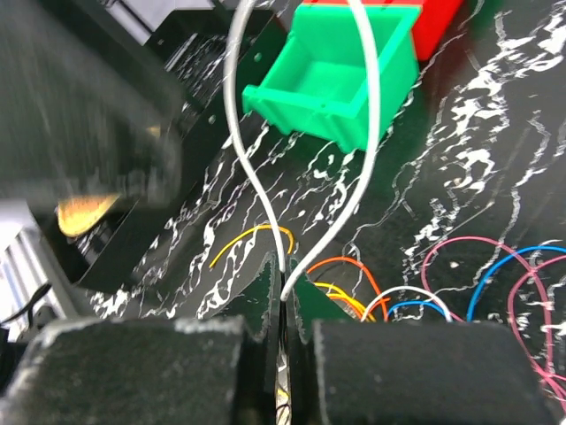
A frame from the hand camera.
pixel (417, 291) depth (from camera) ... 0.288 meters
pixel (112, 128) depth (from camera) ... 0.090 meters
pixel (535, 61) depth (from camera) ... 0.319 meters
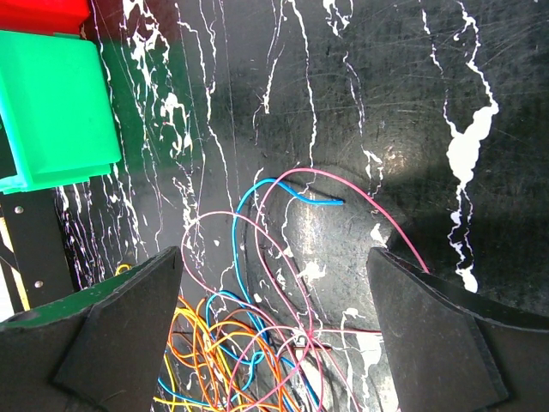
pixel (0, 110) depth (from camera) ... 0.233 meters
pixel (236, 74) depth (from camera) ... 0.188 meters
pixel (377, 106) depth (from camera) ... 0.140 meters
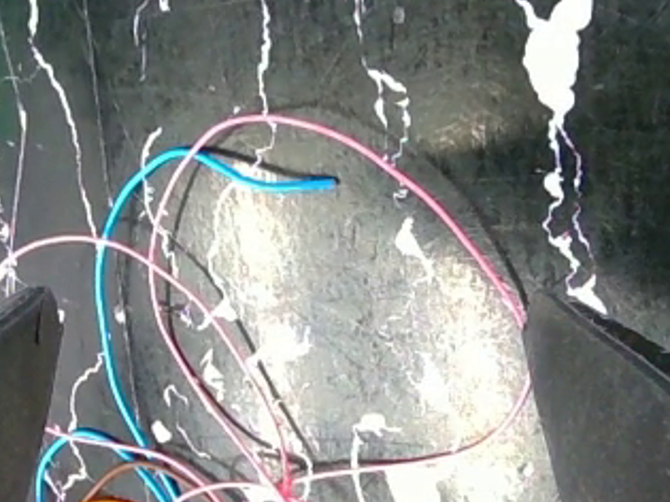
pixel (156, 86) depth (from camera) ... 0.212 meters
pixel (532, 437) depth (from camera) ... 0.182 meters
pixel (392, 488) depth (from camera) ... 0.204 meters
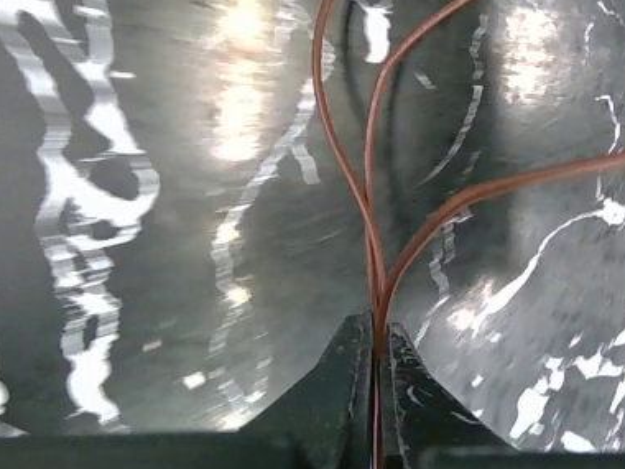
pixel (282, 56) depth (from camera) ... 0.147 meters
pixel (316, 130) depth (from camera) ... 0.152 meters
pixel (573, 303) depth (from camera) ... 0.155 meters
